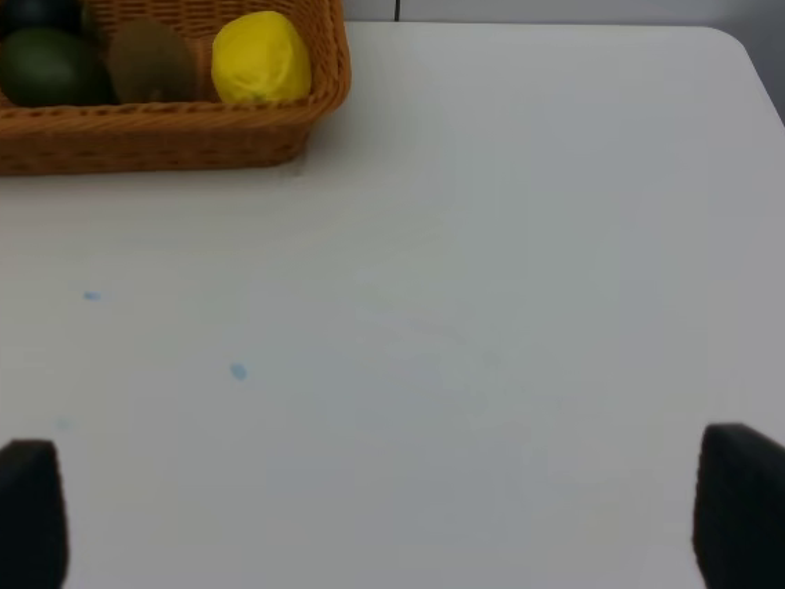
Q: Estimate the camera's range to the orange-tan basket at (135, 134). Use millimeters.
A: 444
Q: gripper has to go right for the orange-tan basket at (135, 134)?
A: no
